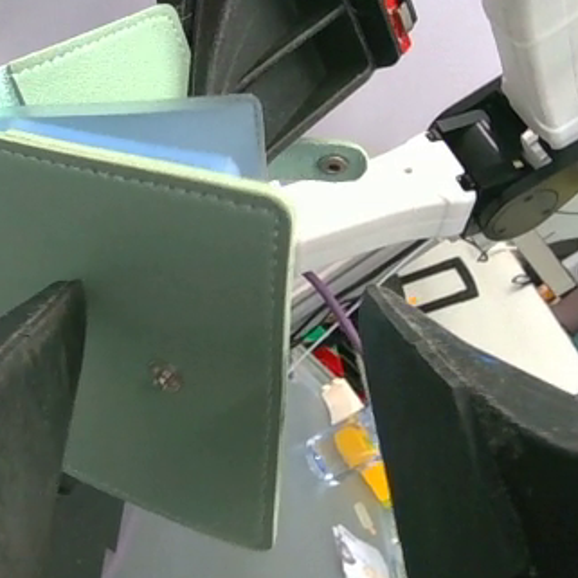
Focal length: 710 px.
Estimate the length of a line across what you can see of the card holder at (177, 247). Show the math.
Physical size ≈ 12.1 cm
Edge pixels: (56, 45), (249, 545)
Size in the image = √((249 - 56)² + (545 - 45)²) = 536 px
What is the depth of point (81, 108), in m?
0.148
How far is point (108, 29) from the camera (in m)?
0.177
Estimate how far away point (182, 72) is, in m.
0.197
